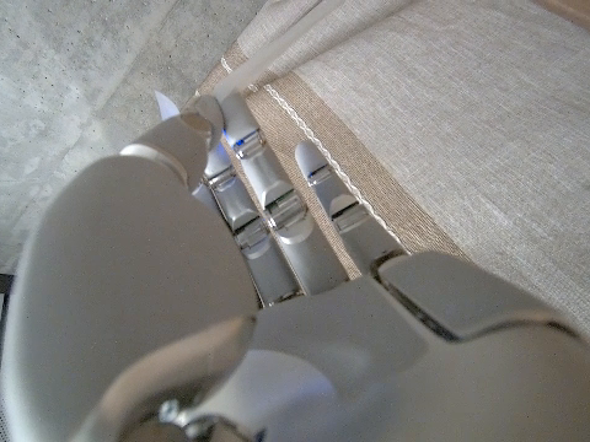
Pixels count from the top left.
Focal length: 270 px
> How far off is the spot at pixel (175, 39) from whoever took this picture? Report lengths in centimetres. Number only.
65.0
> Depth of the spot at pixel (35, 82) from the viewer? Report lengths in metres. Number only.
0.567
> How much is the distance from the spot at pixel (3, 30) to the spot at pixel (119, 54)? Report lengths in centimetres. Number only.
21.6
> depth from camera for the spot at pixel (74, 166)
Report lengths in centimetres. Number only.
76.1
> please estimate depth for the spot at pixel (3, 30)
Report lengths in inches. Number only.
18.9
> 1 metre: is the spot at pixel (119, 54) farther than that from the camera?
No
